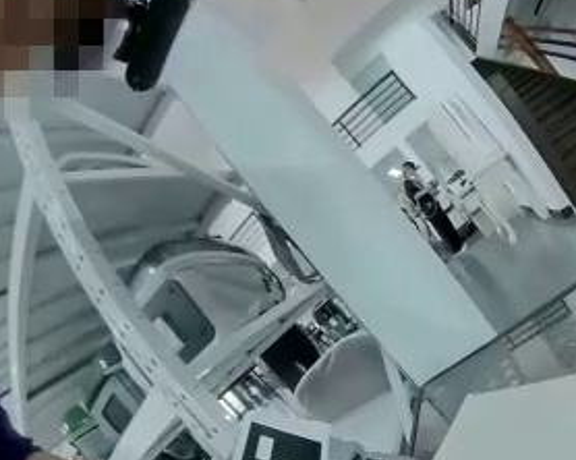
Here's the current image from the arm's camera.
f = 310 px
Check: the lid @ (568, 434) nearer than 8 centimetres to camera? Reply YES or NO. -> NO
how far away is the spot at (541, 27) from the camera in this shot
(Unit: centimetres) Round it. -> 270 centimetres
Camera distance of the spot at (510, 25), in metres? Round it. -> 3.16 metres
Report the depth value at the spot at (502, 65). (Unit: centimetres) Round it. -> 385 centimetres
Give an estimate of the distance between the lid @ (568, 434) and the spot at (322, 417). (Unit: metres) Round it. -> 0.98 metres
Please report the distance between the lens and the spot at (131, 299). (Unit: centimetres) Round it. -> 44 centimetres
